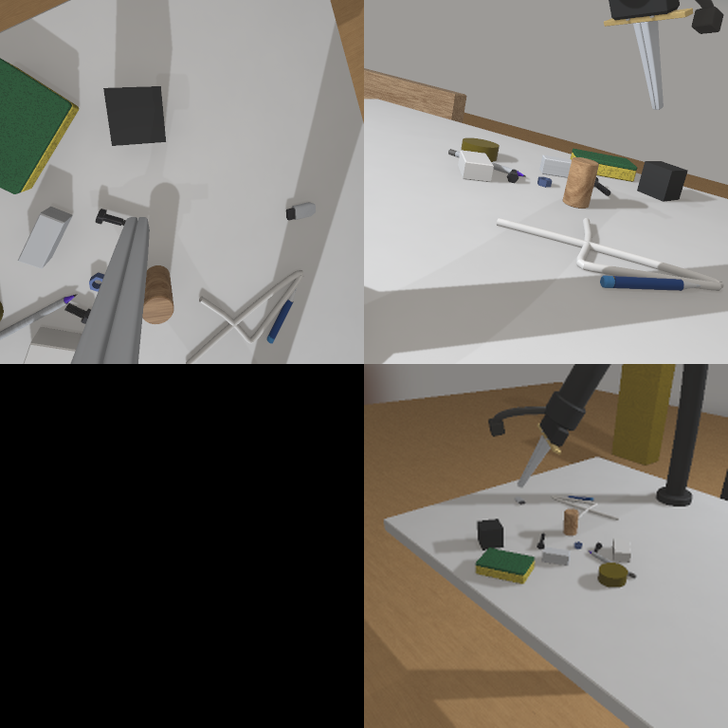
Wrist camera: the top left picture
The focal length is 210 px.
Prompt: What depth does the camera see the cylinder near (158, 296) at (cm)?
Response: 19.2 cm.

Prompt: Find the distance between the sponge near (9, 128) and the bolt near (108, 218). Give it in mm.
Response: Close to 111 mm.

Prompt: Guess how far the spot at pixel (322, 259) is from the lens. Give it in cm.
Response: 27.2 cm from the camera.

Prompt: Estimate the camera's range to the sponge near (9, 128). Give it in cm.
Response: Roughly 17.6 cm.

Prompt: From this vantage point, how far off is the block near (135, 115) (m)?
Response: 0.167 m, roughly.

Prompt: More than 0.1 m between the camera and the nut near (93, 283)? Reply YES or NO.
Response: YES

